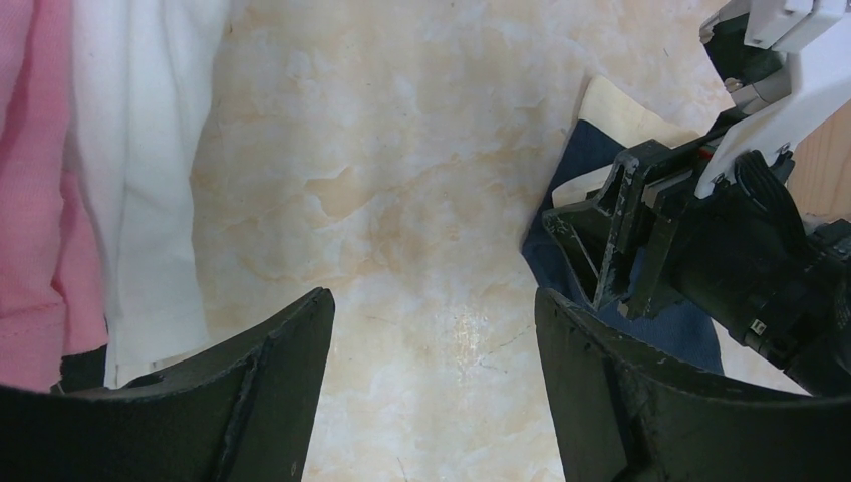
### For alignment with the cloth @ 51,301, would you move the gripper left or right?
left

